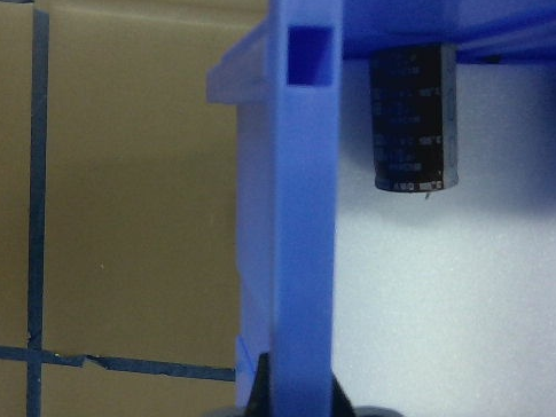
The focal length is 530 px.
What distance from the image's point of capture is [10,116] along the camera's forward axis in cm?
33.5

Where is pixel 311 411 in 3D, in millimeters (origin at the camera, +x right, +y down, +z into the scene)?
(7, 44, 116)

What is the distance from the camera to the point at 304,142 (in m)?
0.104

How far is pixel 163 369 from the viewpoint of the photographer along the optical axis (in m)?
0.372

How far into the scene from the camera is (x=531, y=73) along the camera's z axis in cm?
26.9

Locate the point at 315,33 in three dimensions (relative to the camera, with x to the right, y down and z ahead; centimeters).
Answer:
(0.7, -3.4, 10.1)

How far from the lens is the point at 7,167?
0.342 metres

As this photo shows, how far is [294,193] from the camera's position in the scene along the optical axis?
10.5 centimetres

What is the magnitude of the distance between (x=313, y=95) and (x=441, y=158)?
0.156 m

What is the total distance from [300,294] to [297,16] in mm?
55

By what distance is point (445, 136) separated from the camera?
242 millimetres

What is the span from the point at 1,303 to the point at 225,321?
15.5 cm

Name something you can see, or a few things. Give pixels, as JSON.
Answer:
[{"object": "dark cylinder", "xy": [410, 116]}]

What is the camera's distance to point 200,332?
1.202 feet

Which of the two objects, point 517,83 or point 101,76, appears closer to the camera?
point 517,83

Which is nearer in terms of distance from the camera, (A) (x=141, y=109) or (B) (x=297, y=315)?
(B) (x=297, y=315)

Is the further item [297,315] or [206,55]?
[206,55]

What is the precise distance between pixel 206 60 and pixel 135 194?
0.099m
